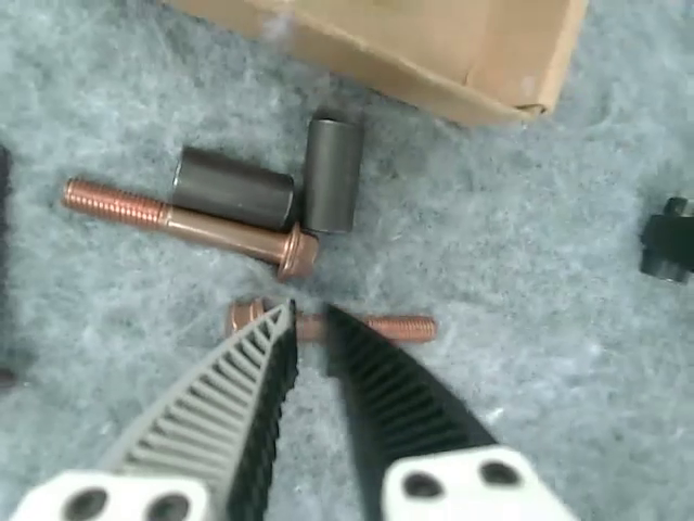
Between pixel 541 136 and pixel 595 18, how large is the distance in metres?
0.040

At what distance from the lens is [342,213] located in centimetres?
14.7

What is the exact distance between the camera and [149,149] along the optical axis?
14.5 centimetres

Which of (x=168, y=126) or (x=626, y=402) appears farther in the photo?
(x=626, y=402)

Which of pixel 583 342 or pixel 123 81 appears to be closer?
pixel 123 81

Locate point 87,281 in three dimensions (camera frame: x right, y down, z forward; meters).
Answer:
(-0.078, 0.005, 0.147)

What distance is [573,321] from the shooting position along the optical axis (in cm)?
17.7

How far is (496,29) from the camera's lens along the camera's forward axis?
0.158 metres

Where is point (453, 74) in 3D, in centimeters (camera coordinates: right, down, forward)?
(3.4, -6.2, 16.0)

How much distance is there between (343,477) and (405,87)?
131 mm

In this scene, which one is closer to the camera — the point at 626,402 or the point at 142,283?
the point at 142,283

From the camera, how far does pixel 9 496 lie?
6.01 inches

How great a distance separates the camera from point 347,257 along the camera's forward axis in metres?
0.160

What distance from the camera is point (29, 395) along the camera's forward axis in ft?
0.490

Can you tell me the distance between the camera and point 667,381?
189 mm

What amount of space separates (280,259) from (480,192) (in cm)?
7.0

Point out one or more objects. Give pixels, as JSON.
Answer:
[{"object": "loose bolt", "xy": [380, 326]}]

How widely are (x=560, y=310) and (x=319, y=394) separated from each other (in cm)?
9.0
